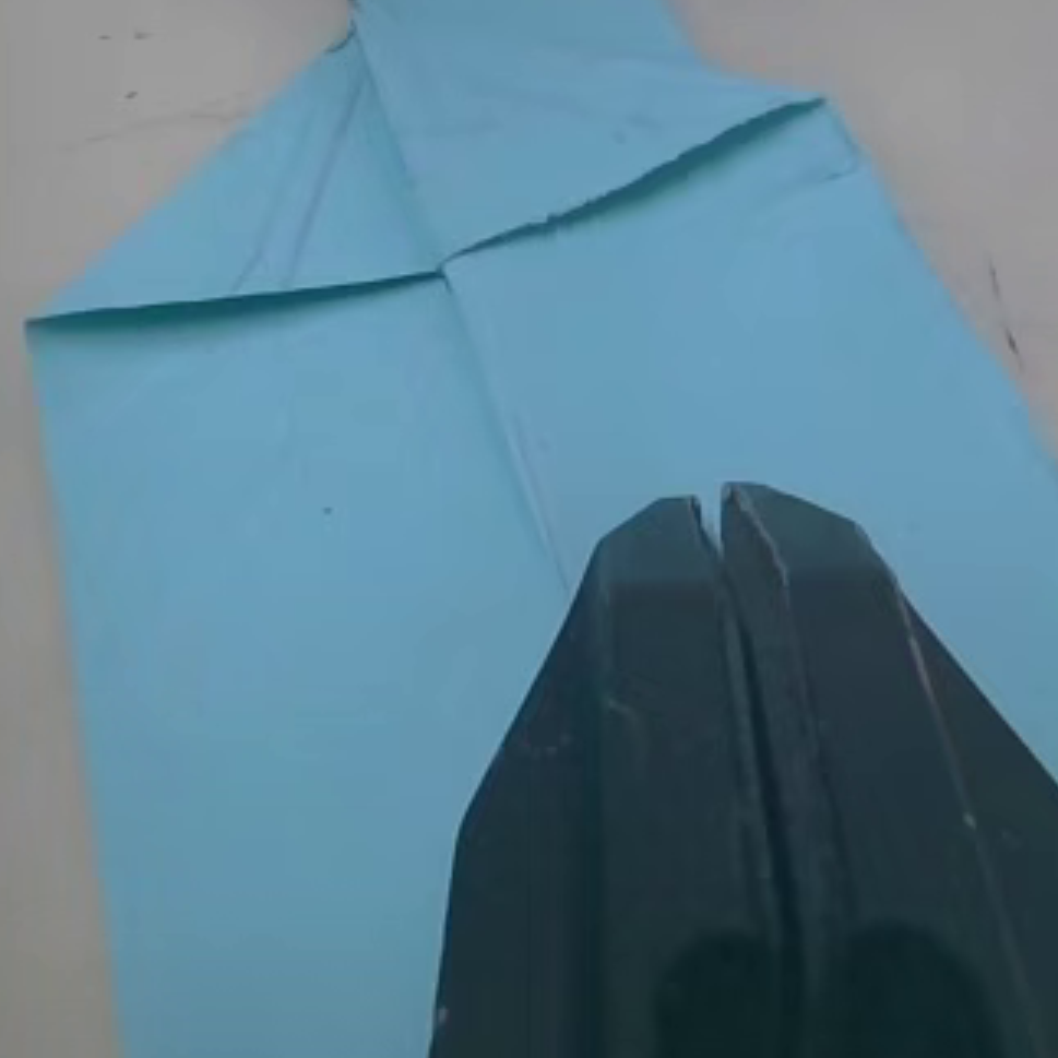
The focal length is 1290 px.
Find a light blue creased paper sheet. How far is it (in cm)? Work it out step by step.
Position in the image: (525, 276)
Edges: (102, 862), (940, 288)
Size in the image = √((940 - 102)² + (862 - 288)²) = 1016 px
Physical size ≈ 8.8 cm
Depth = focal length × physical size / size in the image = 1290 × 8.8 / 1016 = 11.2 cm
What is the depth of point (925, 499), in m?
0.105
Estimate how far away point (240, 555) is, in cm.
11.3
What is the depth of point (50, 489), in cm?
12.3
